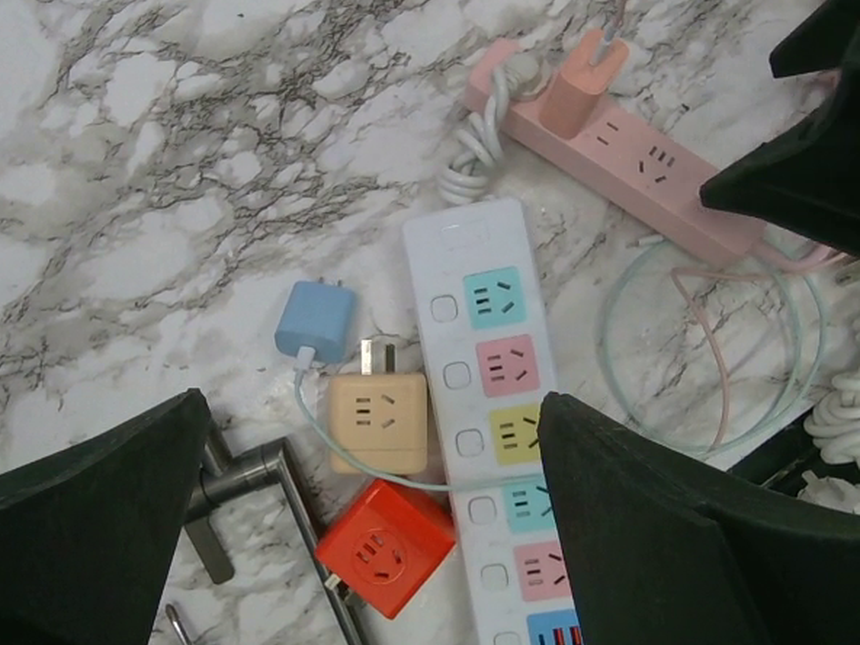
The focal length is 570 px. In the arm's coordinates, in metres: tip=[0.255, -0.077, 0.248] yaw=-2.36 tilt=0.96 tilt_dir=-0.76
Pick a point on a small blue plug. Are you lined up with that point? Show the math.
Small blue plug: pixel (318, 310)
Spot straight below the gripper: (402, 393)
Error right in the picture ≈ -0.052 m
Error up in the picture ≈ 0.050 m
Picture right, in the arm's axes = (cos(yaw), sin(yaw)) = (cos(-2.36), sin(-2.36)) = (-0.710, -0.704)
Picture up, in the arm's axes = (-sin(yaw), cos(yaw)) = (0.704, -0.710)
Move = error right · picture right + error up · picture up = -0.052 · (-0.710, -0.704) + 0.050 · (0.704, -0.710) = (0.072, 0.001) m
New position = tip + move = (0.255, -0.077) + (0.072, 0.001) = (0.327, -0.076) m
Distance to move = √(0.072² + 0.001²) = 0.072 m
Lined up (within 0.02 m)? 0.072 ≥ 0.02, so no
